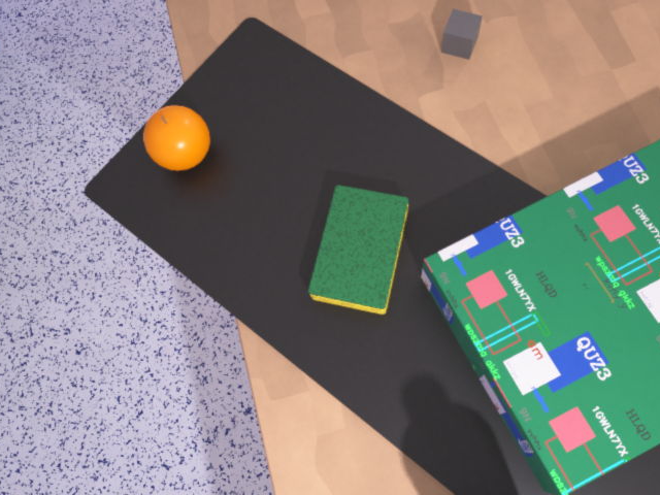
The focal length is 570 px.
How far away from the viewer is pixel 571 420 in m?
0.45

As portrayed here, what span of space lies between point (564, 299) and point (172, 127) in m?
0.40

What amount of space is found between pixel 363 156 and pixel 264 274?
0.16 meters

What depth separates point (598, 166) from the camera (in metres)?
0.58

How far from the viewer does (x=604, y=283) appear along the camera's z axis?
0.48 m

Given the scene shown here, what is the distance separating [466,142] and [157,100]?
1.08m

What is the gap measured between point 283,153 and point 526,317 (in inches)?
12.05

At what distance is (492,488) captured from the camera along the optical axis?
1.620 feet

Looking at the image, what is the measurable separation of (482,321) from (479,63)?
1.024 feet

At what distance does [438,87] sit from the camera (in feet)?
2.08

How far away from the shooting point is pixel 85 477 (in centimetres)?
118.7

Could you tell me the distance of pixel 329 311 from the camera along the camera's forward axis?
561 millimetres

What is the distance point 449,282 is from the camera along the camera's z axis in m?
0.50

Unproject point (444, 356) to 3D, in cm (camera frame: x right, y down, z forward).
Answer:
(10.8, 10.2, 53.5)

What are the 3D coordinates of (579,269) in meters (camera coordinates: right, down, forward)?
(0.214, 0.019, 0.487)

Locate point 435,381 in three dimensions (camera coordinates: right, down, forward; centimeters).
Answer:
(9.8, 12.3, 52.8)

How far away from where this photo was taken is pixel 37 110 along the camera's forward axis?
1.50 m

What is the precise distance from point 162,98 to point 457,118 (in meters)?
1.05
